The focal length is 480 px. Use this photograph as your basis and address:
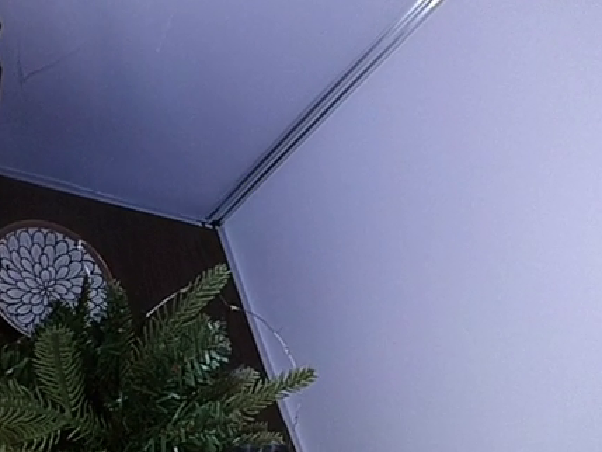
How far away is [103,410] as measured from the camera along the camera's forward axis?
0.749ft

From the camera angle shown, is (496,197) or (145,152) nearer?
(496,197)

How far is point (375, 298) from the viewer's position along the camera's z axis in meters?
0.778

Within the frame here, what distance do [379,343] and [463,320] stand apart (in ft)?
0.490

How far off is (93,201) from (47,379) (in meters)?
0.675

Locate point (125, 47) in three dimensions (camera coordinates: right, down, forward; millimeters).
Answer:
(-266, -276, 661)

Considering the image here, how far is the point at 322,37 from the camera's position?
0.792 m

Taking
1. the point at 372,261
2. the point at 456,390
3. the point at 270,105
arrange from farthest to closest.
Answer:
the point at 270,105, the point at 372,261, the point at 456,390

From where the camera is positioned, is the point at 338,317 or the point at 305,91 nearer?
the point at 338,317

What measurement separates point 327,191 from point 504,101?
0.360 metres

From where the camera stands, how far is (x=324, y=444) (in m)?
0.777

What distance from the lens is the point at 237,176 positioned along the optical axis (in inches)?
39.28

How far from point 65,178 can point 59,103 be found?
0.570 ft

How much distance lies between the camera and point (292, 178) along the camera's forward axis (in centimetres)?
95.0

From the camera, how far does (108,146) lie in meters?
0.798

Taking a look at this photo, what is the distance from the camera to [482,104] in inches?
27.96

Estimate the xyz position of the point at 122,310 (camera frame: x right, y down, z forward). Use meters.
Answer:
(-0.099, 0.048, 0.250)

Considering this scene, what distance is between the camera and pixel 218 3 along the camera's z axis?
0.665 m

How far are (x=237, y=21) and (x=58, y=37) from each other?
28.2 cm

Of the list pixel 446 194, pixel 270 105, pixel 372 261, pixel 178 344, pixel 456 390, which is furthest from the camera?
pixel 270 105

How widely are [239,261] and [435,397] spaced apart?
506 millimetres

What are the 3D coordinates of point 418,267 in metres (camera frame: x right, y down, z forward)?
(0.187, 0.065, 0.738)

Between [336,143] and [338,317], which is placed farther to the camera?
[336,143]
